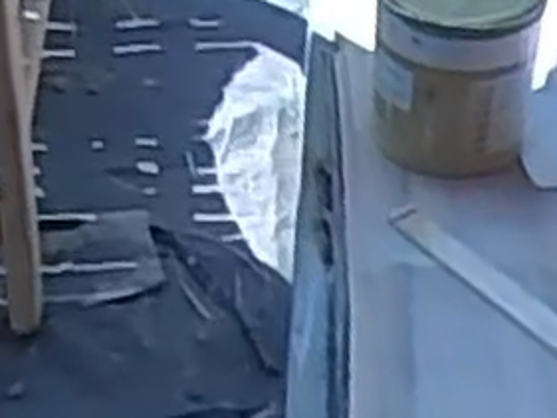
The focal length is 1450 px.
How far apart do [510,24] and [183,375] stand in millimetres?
590

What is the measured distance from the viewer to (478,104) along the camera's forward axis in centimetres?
84.5

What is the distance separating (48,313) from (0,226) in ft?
0.310

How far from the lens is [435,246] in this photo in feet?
2.722

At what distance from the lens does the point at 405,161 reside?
0.887 metres

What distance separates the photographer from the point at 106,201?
149.5 centimetres

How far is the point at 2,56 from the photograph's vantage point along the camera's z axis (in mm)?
1344

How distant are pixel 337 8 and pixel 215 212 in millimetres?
505

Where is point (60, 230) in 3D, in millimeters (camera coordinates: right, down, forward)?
(-213, 21, 1459)

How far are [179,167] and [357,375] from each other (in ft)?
2.617

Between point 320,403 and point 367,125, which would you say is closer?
point 320,403

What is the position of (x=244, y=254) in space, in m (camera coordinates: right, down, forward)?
(-0.033, 0.045, 1.446)

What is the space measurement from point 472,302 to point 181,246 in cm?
68.0

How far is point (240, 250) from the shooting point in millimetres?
1454

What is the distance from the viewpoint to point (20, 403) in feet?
4.288

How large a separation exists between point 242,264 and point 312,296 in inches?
24.23

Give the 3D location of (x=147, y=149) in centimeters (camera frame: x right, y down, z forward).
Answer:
(-13.7, -6.3, 155.4)

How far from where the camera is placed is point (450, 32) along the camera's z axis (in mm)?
815

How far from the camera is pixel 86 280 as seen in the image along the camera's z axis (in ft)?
4.642

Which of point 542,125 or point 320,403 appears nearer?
point 320,403
